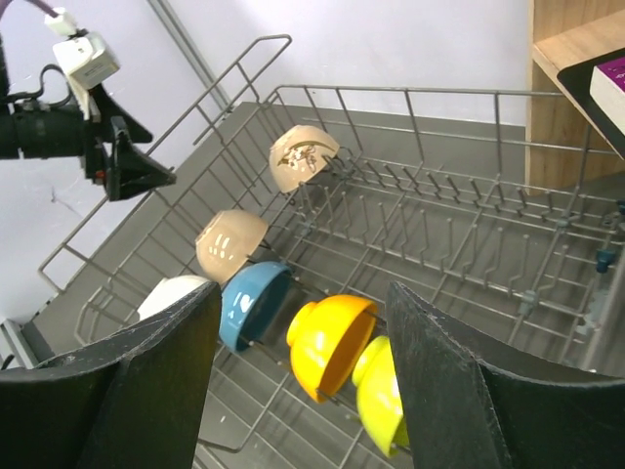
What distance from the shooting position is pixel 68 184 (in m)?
0.842

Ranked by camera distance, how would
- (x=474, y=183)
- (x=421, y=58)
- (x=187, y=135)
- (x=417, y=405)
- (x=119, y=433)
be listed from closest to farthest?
(x=119, y=433), (x=417, y=405), (x=474, y=183), (x=421, y=58), (x=187, y=135)

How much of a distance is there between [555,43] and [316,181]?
16.07 inches

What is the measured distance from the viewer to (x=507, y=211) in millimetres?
493

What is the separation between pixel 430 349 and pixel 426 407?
0.016 metres

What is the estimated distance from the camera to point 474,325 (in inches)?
16.69

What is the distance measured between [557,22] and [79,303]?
2.837 feet

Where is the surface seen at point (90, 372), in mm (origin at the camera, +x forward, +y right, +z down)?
(65, -38, 23)

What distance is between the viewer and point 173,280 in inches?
19.06

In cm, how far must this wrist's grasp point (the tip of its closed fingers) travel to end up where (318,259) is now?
42.7

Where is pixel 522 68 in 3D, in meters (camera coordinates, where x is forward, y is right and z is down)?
(0.520, 0.289, -0.232)

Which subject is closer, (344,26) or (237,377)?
(237,377)

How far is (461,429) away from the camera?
76mm

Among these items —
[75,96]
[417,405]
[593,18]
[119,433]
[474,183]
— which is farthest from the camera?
[474,183]

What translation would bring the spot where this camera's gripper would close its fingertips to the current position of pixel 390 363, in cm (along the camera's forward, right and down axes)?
(15.4, 6.5, 8.0)

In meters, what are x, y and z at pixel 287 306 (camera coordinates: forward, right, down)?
(0.549, -0.036, 0.098)

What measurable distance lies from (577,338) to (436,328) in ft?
1.218

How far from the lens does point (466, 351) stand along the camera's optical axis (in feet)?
0.273

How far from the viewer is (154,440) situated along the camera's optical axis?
0.273 feet

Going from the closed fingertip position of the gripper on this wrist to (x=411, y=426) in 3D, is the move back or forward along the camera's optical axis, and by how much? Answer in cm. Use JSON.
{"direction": "back", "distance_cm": 3.7}

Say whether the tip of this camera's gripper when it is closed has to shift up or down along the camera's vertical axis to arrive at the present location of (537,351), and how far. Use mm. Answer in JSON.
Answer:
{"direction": "down", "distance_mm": 95}

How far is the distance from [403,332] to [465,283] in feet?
1.217

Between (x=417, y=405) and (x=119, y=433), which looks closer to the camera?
(x=119, y=433)

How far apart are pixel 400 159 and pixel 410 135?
2.31 inches

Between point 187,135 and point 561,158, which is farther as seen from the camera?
point 187,135

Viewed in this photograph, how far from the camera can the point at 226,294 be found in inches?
16.94

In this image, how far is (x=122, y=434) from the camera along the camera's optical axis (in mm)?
69
